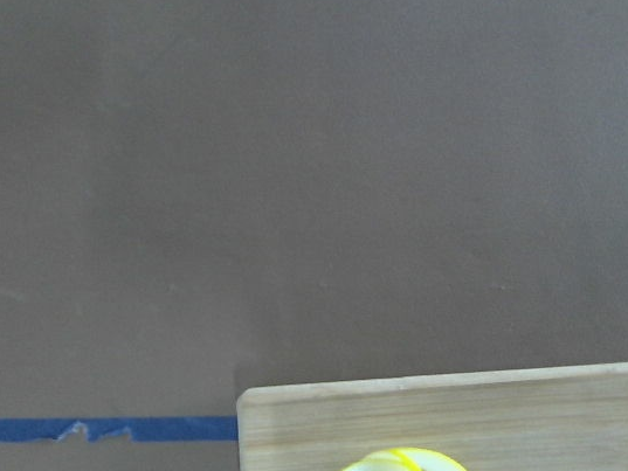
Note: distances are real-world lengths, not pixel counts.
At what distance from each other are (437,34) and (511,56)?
1.35 inches

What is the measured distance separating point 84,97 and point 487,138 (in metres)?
0.18

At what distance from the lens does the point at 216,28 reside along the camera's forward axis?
0.25 m

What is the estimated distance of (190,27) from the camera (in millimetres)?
251

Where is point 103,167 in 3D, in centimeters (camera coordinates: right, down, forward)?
(-9.5, -3.1, 24.9)

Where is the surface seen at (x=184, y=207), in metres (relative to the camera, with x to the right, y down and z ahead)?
(-0.058, -0.013, 0.244)

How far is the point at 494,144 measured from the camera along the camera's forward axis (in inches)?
9.25

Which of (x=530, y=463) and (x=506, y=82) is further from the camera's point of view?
(x=506, y=82)

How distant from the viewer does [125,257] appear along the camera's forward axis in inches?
9.64

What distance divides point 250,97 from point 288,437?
0.15 meters

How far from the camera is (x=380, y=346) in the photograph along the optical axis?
23.2 centimetres

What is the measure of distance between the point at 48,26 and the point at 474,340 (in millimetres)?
242

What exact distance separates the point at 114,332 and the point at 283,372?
7.7 cm

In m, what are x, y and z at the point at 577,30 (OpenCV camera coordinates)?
(0.118, -0.092, 0.236)

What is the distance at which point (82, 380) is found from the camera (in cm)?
24.2

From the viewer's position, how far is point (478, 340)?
0.23 metres

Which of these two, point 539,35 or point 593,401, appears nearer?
point 593,401

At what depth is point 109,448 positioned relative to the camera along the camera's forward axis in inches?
9.37

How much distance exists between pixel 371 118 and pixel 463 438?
139 mm

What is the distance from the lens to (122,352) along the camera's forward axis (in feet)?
0.79
